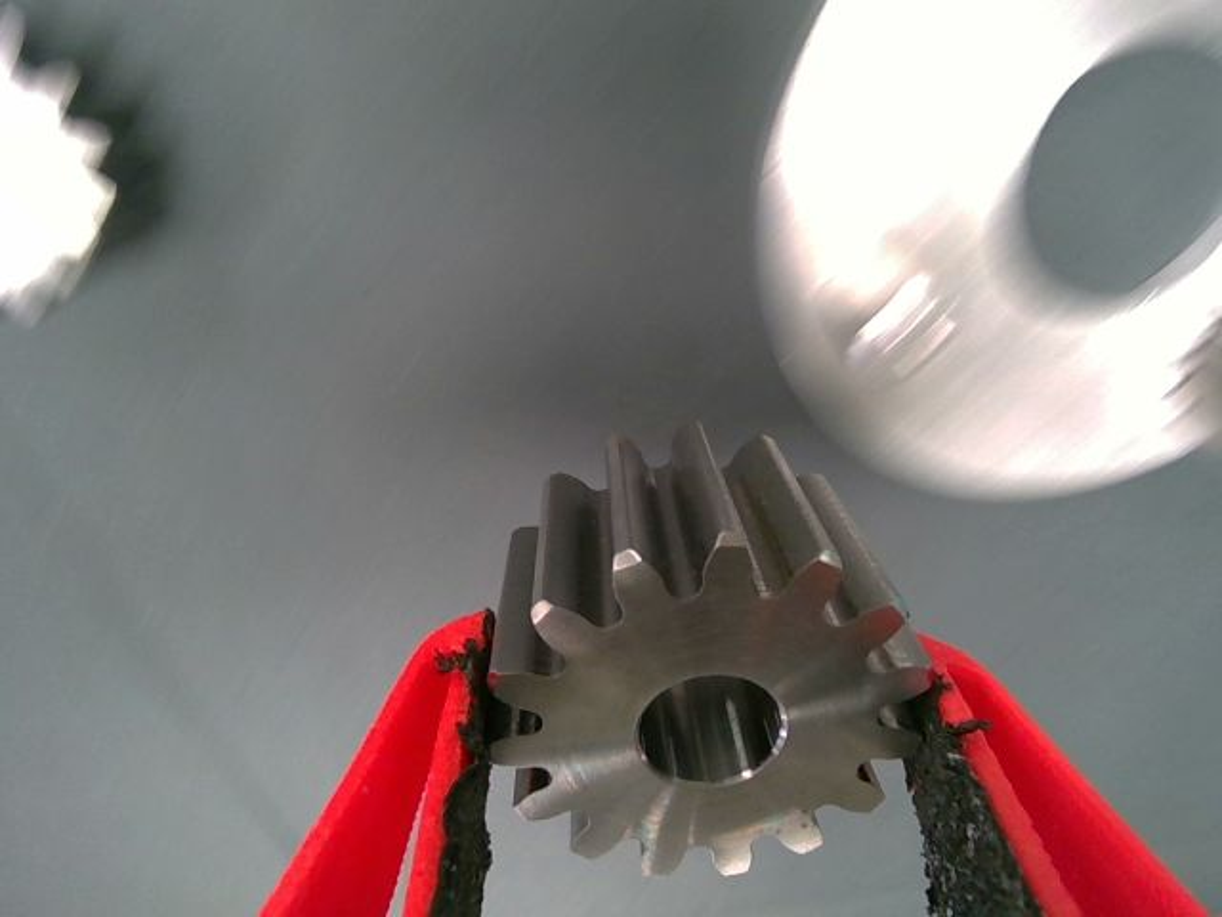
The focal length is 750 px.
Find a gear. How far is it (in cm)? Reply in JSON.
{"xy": [707, 654], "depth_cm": 7.6}
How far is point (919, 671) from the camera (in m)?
0.078
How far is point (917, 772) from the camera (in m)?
0.083
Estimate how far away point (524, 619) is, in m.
0.082
